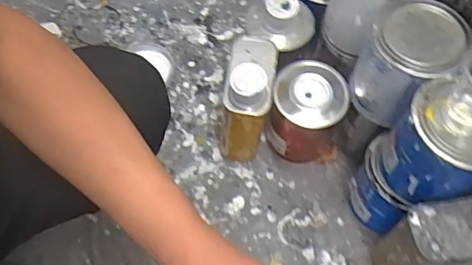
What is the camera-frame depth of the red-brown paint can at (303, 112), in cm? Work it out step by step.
Edges: (306, 60), (306, 163)
True span across the view ≈ 15.0 cm
Apparent span = 163 - 60 = 103 px
Focal length ≈ 510 px
Depth = focal length · true span / apparent span = 510 · 15.0 / 103 = 74.3 cm
